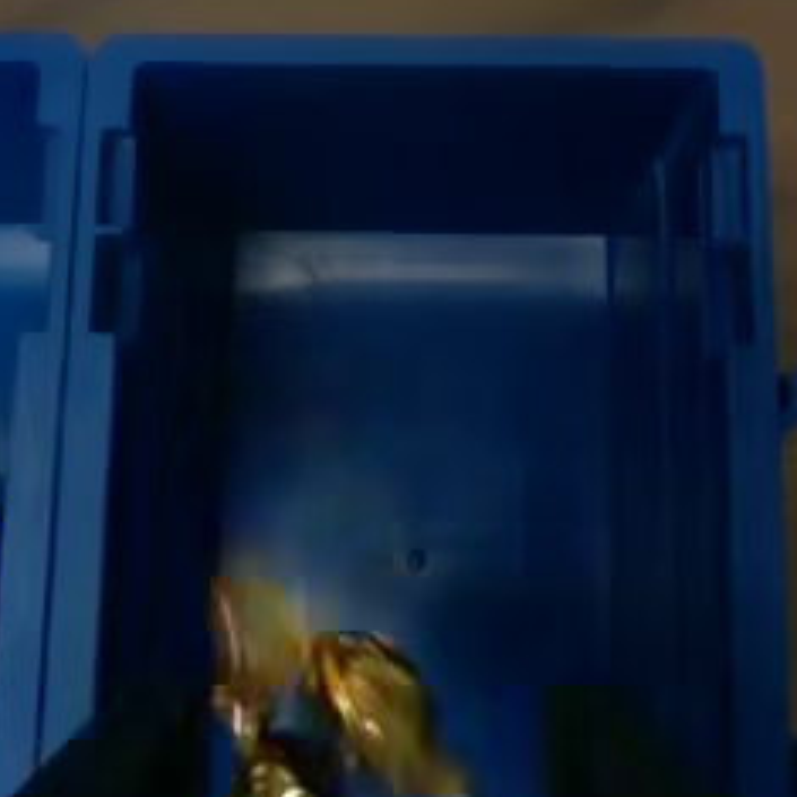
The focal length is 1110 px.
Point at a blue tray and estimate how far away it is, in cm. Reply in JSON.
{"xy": [429, 398], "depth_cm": 23.7}
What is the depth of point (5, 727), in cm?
15.3
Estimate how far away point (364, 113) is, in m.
0.19
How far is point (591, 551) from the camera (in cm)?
23.1
